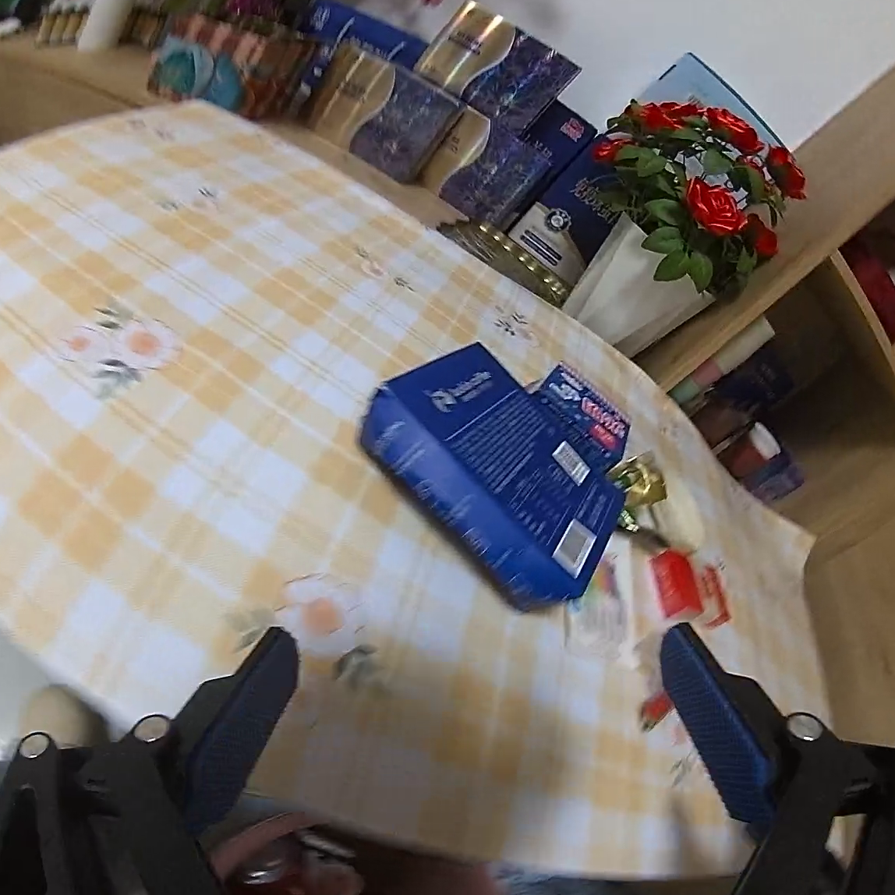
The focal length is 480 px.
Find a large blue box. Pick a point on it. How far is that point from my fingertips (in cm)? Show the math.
Where the fingertips would meet: pixel (475, 619), depth ≈ 13.1 cm
Large blue box: pixel (504, 475), depth ≈ 25.9 cm
Forward = object depth - fingertip depth = 25.9 - 13.1 = 12.8 cm
Right of the fingertips ≈ 1.5 cm
Down from the fingertips ≈ -4.5 cm
Straight-line distance = √(forward² + right² + down²) = √(12.8² + 1.5² + (-4.5)²) = 13.7 cm
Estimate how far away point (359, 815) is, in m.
0.156
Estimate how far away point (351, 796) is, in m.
0.159
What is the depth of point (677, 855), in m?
0.231
